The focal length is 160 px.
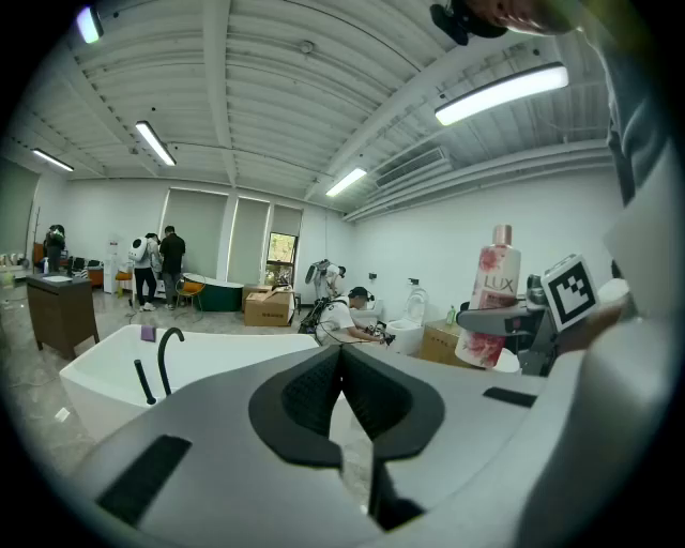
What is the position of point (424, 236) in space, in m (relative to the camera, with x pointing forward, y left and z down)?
(2.532, -1.423, -0.602)

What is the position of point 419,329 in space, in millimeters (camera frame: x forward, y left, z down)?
(2075, -1106, 821)

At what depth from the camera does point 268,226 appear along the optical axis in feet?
11.533

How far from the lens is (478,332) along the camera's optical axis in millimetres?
171

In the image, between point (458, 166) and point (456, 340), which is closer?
point (456, 340)

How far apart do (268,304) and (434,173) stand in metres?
3.160

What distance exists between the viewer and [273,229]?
3.617 meters

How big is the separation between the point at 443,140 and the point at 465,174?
1.668 feet

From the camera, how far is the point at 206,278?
2648mm

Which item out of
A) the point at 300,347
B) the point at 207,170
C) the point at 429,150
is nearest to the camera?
the point at 300,347

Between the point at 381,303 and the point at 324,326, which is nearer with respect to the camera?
the point at 324,326

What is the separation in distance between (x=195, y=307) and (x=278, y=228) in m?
2.488

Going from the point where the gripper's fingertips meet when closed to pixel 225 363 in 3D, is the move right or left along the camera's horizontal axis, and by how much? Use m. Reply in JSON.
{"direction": "left", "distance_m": 0.780}

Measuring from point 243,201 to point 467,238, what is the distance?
14.316ft

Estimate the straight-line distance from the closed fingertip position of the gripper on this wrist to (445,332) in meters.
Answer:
1.684

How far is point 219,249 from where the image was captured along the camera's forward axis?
2990 mm

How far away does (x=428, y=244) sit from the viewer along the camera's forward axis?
8.042 feet

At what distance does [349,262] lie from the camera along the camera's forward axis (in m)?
4.478

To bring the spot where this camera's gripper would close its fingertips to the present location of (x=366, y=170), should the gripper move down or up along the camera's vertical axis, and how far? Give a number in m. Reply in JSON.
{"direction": "up", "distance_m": 1.468}

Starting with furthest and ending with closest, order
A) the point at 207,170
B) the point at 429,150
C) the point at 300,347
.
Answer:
the point at 207,170 > the point at 429,150 > the point at 300,347

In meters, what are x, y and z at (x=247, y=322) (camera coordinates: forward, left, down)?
(2.370, 1.530, 0.849)

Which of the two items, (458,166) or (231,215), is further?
(231,215)

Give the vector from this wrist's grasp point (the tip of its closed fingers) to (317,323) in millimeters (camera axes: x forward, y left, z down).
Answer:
(1663, 276, 547)

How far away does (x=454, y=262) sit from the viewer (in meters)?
2.047

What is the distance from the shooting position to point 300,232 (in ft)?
12.610

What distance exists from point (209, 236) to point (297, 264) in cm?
210.7

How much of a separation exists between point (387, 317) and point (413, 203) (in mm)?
2225
